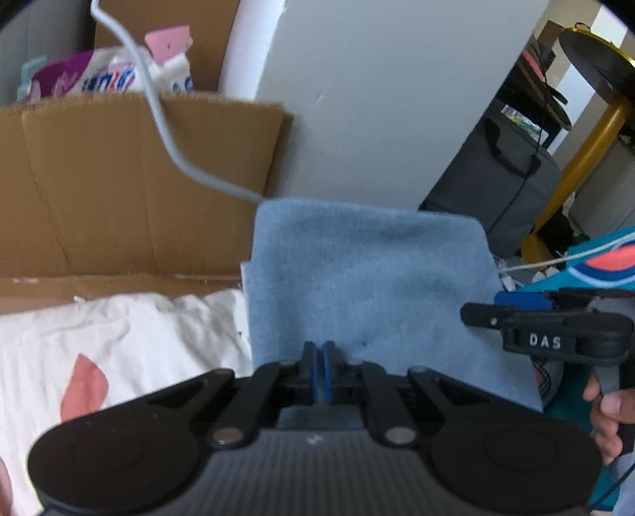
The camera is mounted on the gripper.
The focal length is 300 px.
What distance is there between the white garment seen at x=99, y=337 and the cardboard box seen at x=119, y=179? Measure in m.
The segment joining the white garment seen at x=99, y=337 and the cardboard box seen at x=119, y=179 has a length of 0.152 meters.
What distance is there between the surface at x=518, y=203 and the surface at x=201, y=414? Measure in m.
The segment joining the surface at x=518, y=203 and the surface at x=201, y=414 has a length of 0.701 meters.
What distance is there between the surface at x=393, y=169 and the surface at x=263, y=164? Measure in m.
The segment joining the surface at x=393, y=169 and the surface at x=263, y=164 has a length of 0.141 meters.
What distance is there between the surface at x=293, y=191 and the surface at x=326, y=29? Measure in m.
The segment joining the surface at x=293, y=191 and the surface at x=326, y=29 has a length of 0.163 meters.
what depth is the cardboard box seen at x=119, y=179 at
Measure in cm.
From the lens, the cardboard box seen at x=119, y=179 is about 20.7 centimeters away.
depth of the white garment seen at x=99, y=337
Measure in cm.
Relative to the camera, the white garment seen at x=99, y=337 sits at a depth of 22.5 centimeters.
